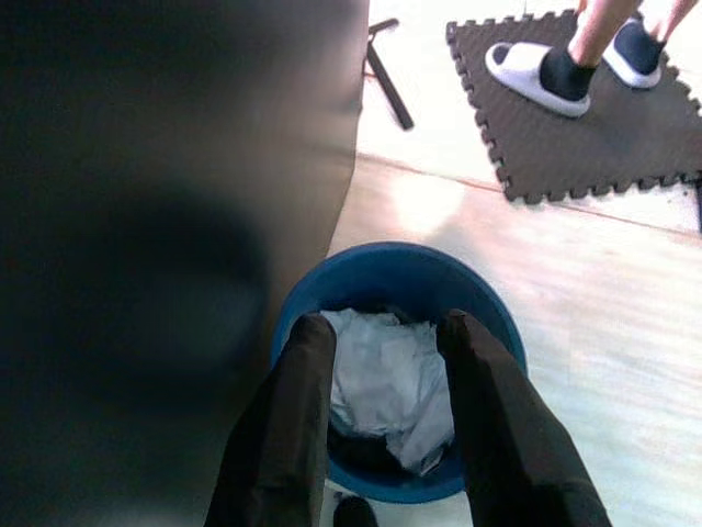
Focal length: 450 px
Query: Which is nearest the camera out of pixel <675, 85> and pixel <386, 174>?
Result: Pixel <386, 174>
Query: From where this photo was taken, how far away is pixel <450, 69>?
Result: Roughly 1019 millimeters
Query: Which is nearer to us in this shot, pixel <398, 303> or pixel <453, 158>?
Result: Pixel <398, 303>
Query: If I'm looking through this camera, how far away is pixel <608, 187>?
Result: Roughly 891 millimeters
